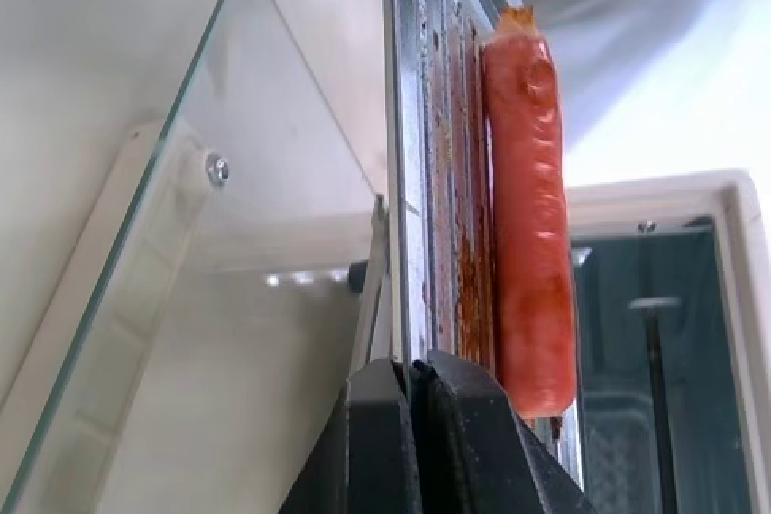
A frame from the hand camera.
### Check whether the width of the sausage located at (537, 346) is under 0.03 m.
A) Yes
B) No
A)

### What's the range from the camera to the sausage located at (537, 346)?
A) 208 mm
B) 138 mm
B)

